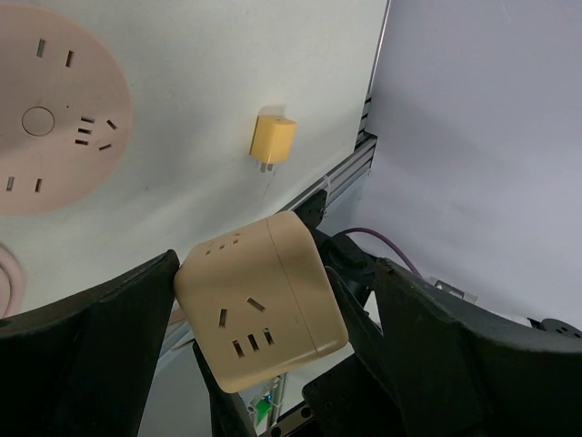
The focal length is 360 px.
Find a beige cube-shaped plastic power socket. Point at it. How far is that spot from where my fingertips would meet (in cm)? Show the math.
Where the fingertips would meet: at (275, 263), depth ≈ 14.9 cm
Beige cube-shaped plastic power socket: at (255, 295), depth ≈ 13.6 cm
Ahead = object depth − fingertip depth = 13.6 − 14.9 = -1.3 cm
Right of the fingertips ≈ -0.7 cm
Down from the fingertips ≈ 1.1 cm
Straight-line distance = √(ahead² + right² + down²) = √((-1.3)² + (-0.7)² + 1.1²) = 1.8 cm
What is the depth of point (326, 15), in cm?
37.3
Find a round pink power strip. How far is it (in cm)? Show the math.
Pixel: (65, 108)
Edges: (65, 18), (65, 204)
Apparent span = 204 − 18 = 186 px
True span ≈ 9.4 cm
Distance from the camera = focal length × true span / apparent span = 360 × 9.4 / 186 = 18.2 cm
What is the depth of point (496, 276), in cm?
68.4
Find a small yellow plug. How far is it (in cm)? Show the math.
Pixel: (275, 131)
Edges: (254, 139), (289, 148)
Apparent span = √((289 − 254)² + (148 − 139)²) = 36 px
True span ≈ 3.8 cm
Distance from the camera = focal length × true span / apparent span = 360 × 3.8 / 36 = 38.0 cm
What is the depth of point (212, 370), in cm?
14.0
